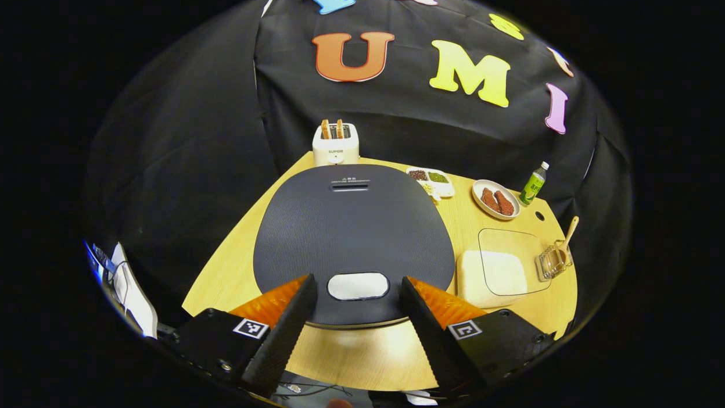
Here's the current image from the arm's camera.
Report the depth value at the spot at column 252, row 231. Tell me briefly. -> The depth is 14.4 inches.
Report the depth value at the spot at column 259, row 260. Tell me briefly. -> The depth is 6.3 inches.
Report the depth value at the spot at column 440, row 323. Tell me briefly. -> The depth is 3.0 inches.
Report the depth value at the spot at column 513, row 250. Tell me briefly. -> The depth is 12.8 inches.
